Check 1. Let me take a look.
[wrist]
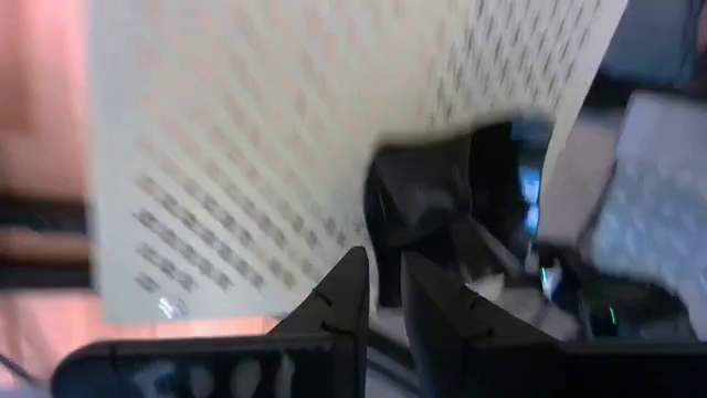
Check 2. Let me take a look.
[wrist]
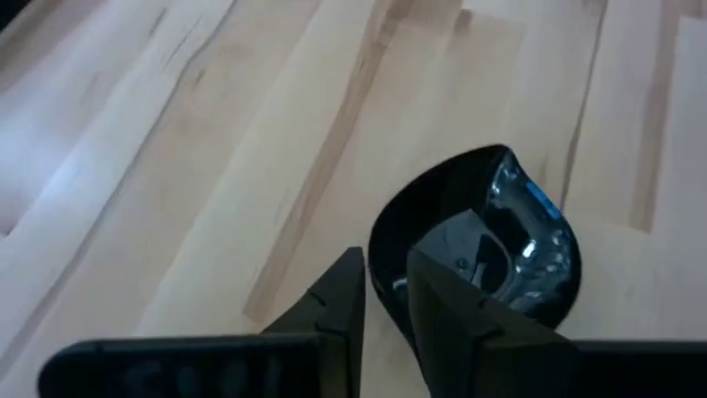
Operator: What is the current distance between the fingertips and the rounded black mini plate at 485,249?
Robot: ~0.061 m
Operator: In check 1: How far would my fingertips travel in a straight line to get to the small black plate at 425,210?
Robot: ~0.048 m
